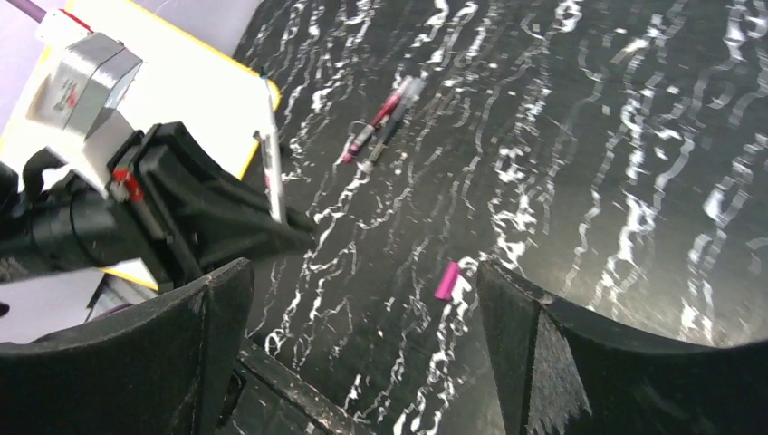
**Question:** How long is a straight line from the fingertips to the reddish pen located at (393, 100)? (Unit: centimetres) Tell me briefly.
**Answer:** 41.7 cm from the fingertips.

